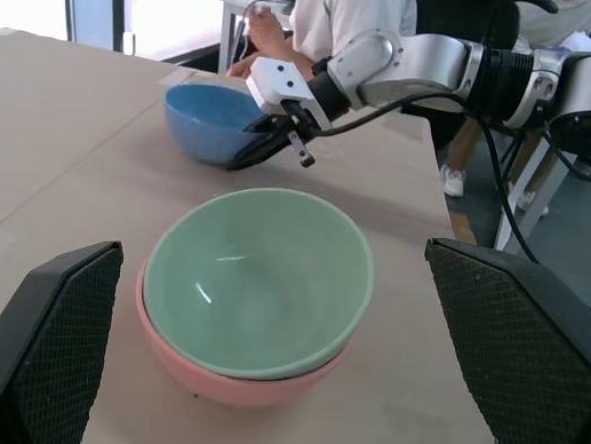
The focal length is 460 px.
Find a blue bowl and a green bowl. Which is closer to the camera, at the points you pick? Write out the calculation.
Blue bowl: at (217, 128), depth ≈ 44.8 cm
Green bowl: at (258, 287), depth ≈ 30.3 cm
Depths: 30.3 < 44.8
Answer: green bowl
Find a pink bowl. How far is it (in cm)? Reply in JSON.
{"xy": [236, 391], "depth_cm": 22.0}
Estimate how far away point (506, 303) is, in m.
0.074
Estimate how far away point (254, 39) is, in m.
0.945
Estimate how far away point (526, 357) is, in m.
0.069
